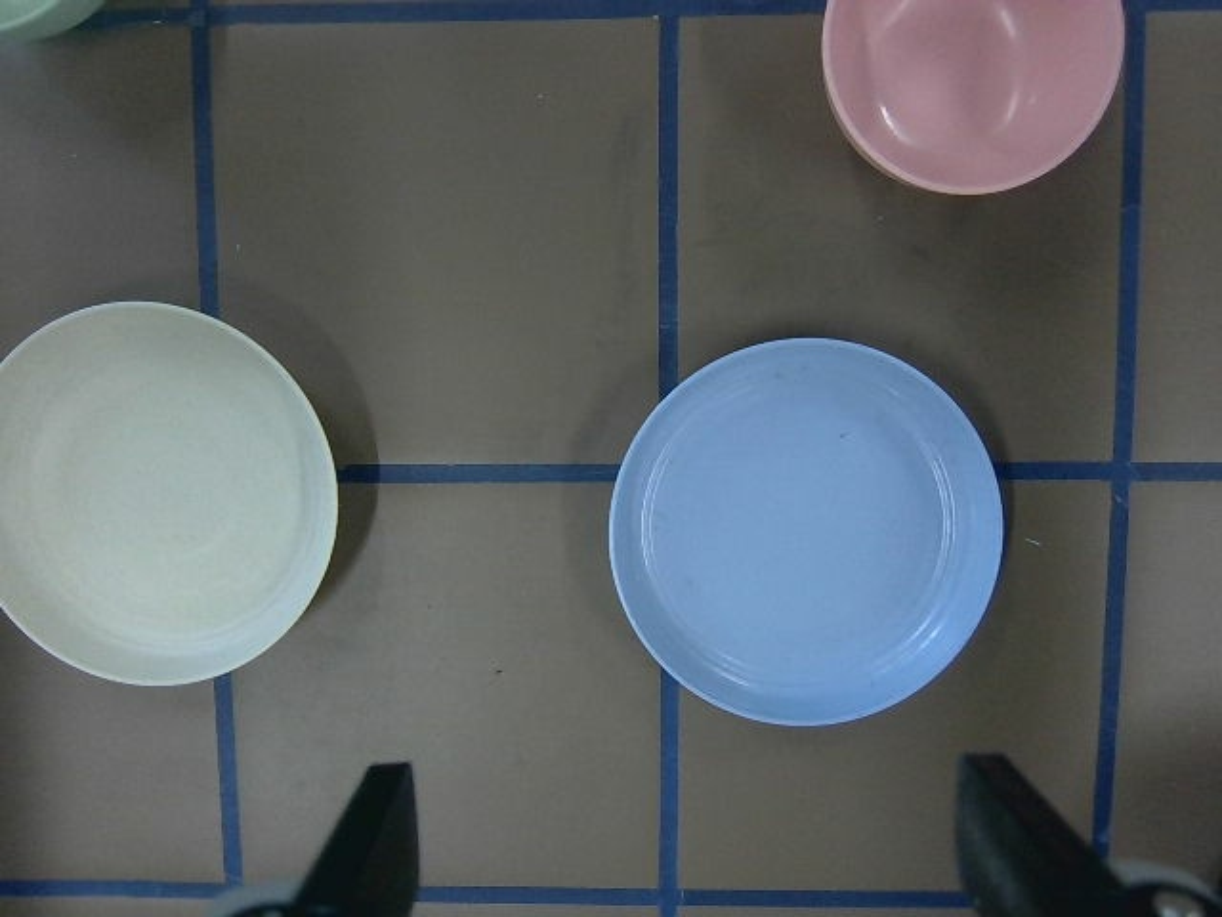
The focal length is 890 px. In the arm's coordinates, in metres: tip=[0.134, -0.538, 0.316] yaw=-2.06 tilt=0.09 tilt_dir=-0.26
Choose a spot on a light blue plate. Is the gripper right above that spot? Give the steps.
Light blue plate: pixel (808, 501)
Going straight down, the gripper lands at: (652, 551)
Gap right in the image ≈ 0.084 m
Gap up in the image ≈ 0.025 m
Image right, in the arm's axes = (cos(yaw), sin(yaw)) = (cos(-2.06), sin(-2.06)) = (-0.470, -0.883)
Image up, in the arm's axes = (-sin(yaw), cos(yaw)) = (0.883, -0.470)
Move = gap right * image right + gap up * image up = 0.084 * (-0.470, -0.883) + 0.025 * (0.883, -0.470) = (-0.017, -0.086) m
New position = tip + move = (0.134, -0.538) + (-0.017, -0.086) = (0.117, -0.624) m
Distance to move = sqrt((-0.017)^2 + (-0.086)^2) = 0.088 m
Lined up (within 0.02 m)? 0.088 >= 0.02, so no
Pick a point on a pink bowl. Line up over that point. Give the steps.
Pink bowl: pixel (965, 96)
Going straight down, the gripper lands at: (652, 551)
Gap right in the image ≈ 0.165 m
Gap up in the image ≈ 0.232 m
Image right, in the arm's axes = (cos(yaw), sin(yaw)) = (cos(-2.06), sin(-2.06)) = (-0.470, -0.883)
Image up, in the arm's axes = (-sin(yaw), cos(yaw)) = (0.883, -0.470)
Move = gap right * image right + gap up * image up = 0.165 * (-0.470, -0.883) + 0.232 * (0.883, -0.470) = (0.127, -0.255) m
New position = tip + move = (0.134, -0.538) + (0.127, -0.255) = (0.261, -0.793) m
Distance to move = sqrt(0.127^2 + (-0.255)^2) = 0.285 m
Lined up before moving (within 0.02 m)? 0.285 >= 0.02, so no
